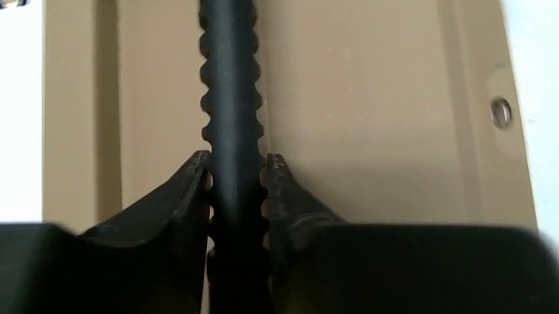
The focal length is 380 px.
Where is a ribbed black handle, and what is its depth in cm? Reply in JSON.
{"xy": [239, 269], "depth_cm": 11.7}
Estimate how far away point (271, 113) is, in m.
0.16
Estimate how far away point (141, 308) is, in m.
0.06
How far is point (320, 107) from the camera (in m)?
0.15
